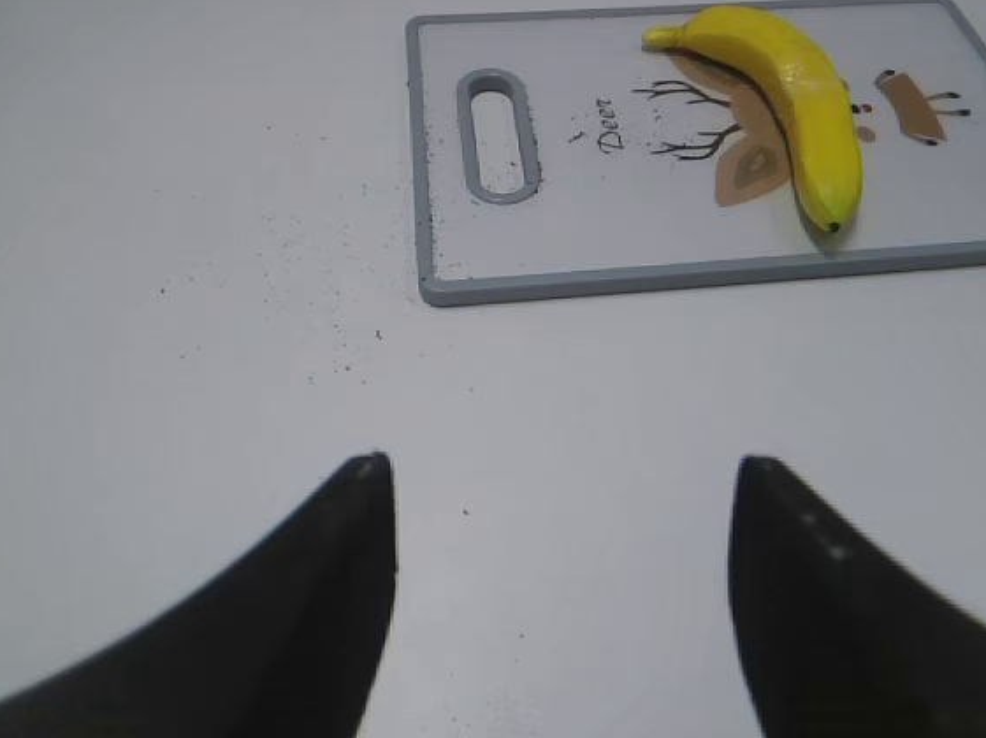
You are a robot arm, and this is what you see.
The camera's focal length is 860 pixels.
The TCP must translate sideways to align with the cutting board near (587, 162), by 0.018 m to the right.
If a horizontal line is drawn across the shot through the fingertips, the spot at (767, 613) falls below it.
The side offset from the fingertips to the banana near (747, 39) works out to 0.111 m to the right.
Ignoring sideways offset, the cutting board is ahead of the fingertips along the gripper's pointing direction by 0.370 m.
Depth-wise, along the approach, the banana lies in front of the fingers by 0.419 m.
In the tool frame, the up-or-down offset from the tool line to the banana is 0.034 m up.
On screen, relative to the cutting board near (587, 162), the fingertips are lower.
